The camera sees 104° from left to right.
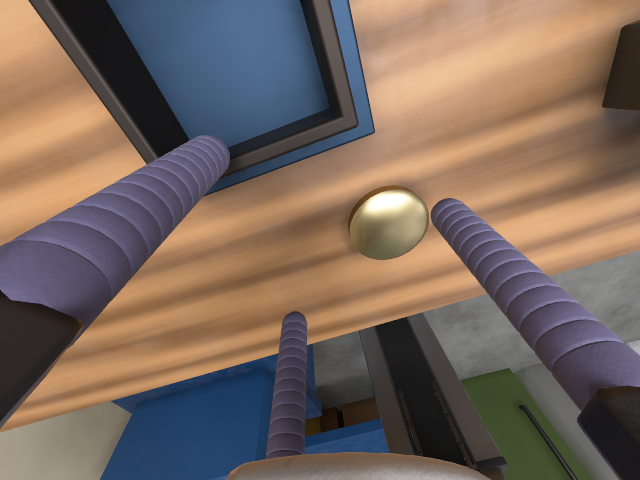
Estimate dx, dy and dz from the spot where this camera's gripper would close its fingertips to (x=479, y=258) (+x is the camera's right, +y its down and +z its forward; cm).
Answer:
(5.8, 0.9, -5.0)

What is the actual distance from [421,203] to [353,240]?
0.210ft

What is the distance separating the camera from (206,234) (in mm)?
221

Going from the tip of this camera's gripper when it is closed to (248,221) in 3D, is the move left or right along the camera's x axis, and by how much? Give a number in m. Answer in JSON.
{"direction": "left", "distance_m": 0.062}

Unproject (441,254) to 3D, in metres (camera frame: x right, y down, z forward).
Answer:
(0.122, 0.015, 0.254)

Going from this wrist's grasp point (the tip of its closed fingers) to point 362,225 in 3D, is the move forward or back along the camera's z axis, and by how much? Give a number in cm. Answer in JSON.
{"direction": "forward", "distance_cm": 7.1}

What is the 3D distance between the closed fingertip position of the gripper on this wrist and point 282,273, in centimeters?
12.1

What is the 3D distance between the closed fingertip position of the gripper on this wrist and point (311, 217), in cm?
8.1

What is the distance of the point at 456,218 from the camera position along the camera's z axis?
0.359ft

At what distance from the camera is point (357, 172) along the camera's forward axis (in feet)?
0.662

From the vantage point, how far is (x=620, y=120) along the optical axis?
0.644 feet

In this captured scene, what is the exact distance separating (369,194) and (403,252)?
0.065m

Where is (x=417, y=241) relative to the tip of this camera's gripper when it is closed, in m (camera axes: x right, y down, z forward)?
(0.087, 0.003, 0.084)

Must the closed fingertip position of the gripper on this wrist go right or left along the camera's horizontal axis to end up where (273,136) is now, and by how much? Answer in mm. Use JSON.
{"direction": "left", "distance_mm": 25}

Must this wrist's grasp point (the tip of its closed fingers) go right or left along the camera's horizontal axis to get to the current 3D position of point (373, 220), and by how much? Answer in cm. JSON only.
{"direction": "right", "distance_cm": 4.5}

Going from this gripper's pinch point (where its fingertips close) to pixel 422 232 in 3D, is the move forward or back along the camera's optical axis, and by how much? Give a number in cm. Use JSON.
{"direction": "forward", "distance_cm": 8.0}

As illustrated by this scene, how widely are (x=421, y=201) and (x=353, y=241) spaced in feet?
0.214

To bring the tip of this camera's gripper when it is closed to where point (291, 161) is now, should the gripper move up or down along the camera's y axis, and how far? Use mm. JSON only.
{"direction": "up", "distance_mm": 52}

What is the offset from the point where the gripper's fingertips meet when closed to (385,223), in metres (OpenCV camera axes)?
(0.055, -0.012, 0.072)

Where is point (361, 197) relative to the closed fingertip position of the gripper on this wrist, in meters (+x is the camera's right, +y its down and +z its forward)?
(0.035, -0.034, 0.073)
